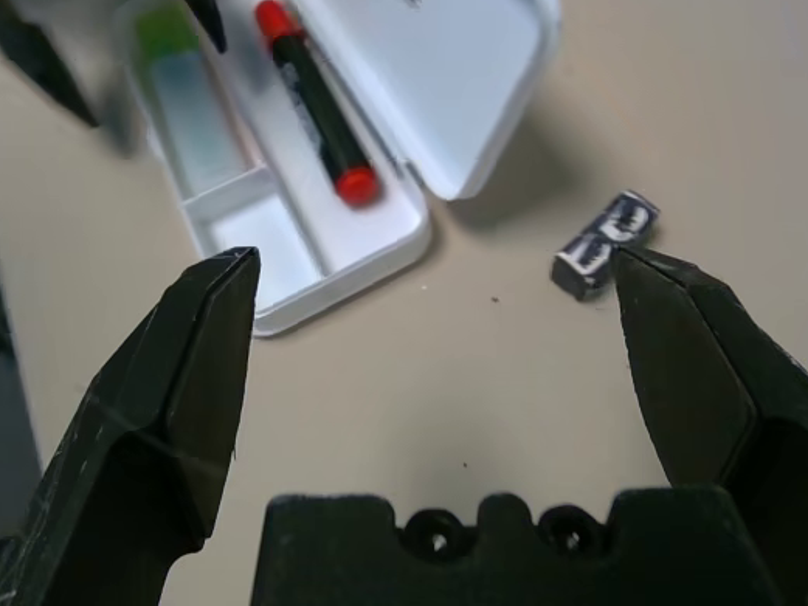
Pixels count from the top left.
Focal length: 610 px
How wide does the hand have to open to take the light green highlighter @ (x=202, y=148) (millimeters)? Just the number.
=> 26
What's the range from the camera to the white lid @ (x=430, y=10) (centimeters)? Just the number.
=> 22
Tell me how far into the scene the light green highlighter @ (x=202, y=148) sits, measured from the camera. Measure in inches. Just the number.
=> 10
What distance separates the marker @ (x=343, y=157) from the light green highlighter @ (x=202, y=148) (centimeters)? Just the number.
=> 7
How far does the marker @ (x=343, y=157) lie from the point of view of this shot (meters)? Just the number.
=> 0.24
